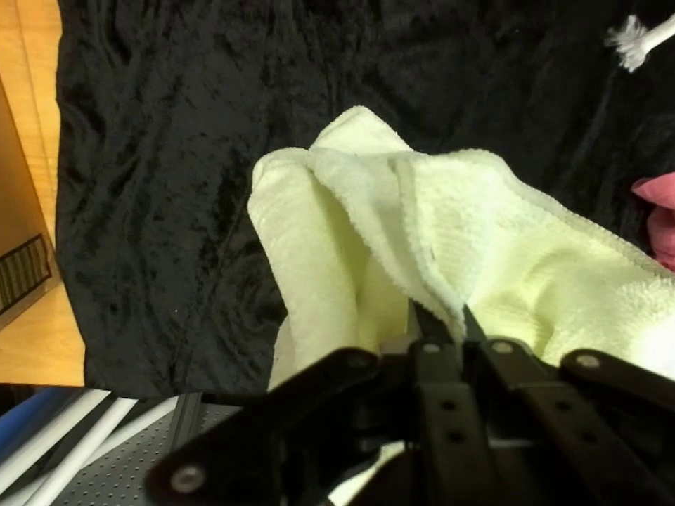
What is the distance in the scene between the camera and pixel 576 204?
0.408 metres

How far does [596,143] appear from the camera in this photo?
391 mm

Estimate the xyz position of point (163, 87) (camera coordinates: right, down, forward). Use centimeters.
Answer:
(-13.0, -12.3, 38.7)

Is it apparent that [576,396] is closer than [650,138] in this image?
Yes

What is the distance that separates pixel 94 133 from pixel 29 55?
67mm

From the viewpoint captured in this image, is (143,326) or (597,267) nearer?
(597,267)

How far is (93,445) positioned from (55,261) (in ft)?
2.133

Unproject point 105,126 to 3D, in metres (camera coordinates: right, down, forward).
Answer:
(-0.177, -0.096, 0.396)

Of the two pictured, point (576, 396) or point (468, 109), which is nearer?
point (576, 396)

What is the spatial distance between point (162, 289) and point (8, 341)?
144mm

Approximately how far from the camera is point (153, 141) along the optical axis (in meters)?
0.399

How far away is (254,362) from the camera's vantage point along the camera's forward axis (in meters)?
0.466

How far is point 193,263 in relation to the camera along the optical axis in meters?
0.437

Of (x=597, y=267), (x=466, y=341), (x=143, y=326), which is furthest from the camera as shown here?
(x=143, y=326)

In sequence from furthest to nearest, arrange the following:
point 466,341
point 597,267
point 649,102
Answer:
1. point 649,102
2. point 597,267
3. point 466,341

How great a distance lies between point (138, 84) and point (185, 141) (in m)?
0.051

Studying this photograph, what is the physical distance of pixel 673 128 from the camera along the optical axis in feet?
1.263

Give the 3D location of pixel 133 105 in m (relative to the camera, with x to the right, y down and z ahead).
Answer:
(-0.154, -0.111, 0.391)

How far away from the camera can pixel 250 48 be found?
0.377 metres

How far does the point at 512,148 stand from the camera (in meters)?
0.395

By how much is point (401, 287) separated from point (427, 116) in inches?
10.49

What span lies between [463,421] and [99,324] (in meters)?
0.428

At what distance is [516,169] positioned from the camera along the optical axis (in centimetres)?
40.0
